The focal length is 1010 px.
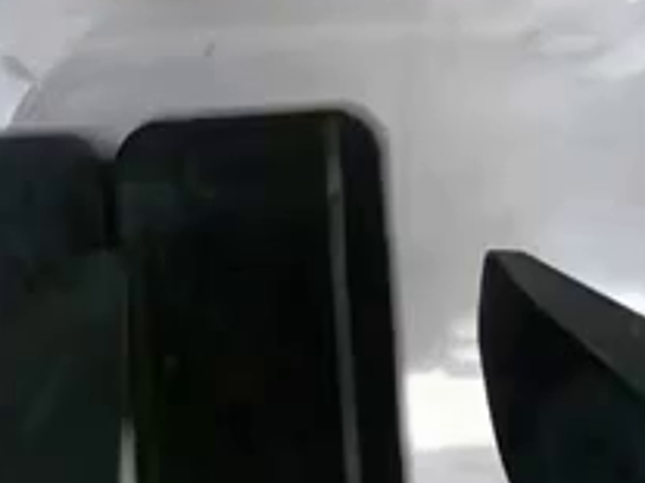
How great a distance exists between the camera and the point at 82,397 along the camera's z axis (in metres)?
0.08

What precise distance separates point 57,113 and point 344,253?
10.6 cm

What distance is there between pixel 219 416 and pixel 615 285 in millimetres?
118

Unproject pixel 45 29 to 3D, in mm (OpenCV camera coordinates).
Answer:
(-58, -44, 202)

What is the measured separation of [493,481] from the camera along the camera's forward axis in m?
0.21

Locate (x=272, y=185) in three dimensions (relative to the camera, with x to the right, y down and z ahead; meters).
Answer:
(-0.006, -0.007, 0.118)

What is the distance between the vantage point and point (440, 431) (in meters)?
0.21

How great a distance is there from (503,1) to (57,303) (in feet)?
0.47

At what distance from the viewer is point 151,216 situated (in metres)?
0.12

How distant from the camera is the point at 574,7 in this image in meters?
0.21

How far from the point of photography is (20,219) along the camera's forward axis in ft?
0.38

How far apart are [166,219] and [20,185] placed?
0.059 feet

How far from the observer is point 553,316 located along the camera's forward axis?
0.09m

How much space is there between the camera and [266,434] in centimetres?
11.9

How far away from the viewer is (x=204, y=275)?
11.8cm

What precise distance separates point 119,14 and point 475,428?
11.1 cm

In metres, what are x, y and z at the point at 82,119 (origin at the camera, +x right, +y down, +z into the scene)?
(-0.050, -0.025, 0.204)
